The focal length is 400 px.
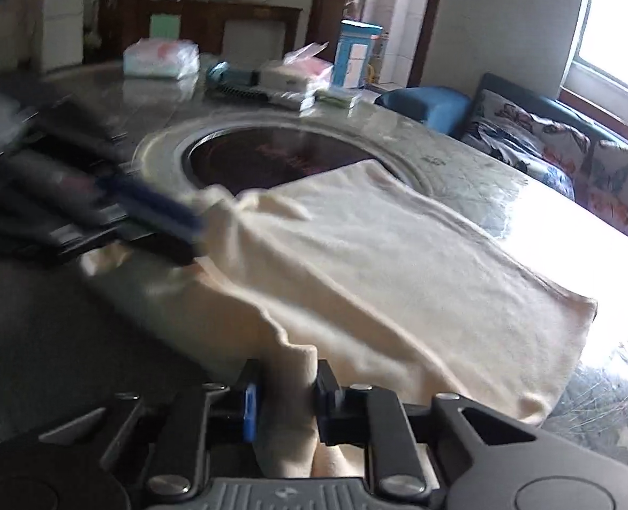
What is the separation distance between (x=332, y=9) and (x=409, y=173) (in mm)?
2268

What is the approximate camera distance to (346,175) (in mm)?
407

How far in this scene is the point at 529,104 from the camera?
1665mm

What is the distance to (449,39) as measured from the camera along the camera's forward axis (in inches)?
72.79

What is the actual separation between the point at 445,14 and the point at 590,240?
189.6cm

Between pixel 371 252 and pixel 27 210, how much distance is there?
0.23 m

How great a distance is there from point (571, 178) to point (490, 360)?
179.0 cm

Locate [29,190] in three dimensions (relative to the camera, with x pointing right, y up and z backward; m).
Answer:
(-0.122, 0.030, -0.139)

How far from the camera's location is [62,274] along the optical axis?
0.22m

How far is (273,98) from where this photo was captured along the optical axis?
1.886 ft

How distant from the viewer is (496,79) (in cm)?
173.8

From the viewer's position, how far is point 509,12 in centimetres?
159.3

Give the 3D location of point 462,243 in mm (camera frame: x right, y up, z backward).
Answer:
(135, 12, -345)

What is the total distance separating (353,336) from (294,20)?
2558 millimetres

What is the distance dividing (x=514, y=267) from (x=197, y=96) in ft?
1.65

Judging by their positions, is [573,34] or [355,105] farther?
[573,34]

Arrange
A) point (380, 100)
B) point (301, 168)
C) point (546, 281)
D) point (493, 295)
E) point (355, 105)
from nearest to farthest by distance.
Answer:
point (493, 295) → point (546, 281) → point (301, 168) → point (355, 105) → point (380, 100)

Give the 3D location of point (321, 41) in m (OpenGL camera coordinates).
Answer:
(0.067, 1.371, -2.298)

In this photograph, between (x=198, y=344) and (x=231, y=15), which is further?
(x=231, y=15)

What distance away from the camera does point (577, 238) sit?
1.405ft

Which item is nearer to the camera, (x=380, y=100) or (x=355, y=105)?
(x=355, y=105)

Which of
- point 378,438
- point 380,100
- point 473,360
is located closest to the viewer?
point 378,438

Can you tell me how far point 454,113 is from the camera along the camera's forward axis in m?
1.61
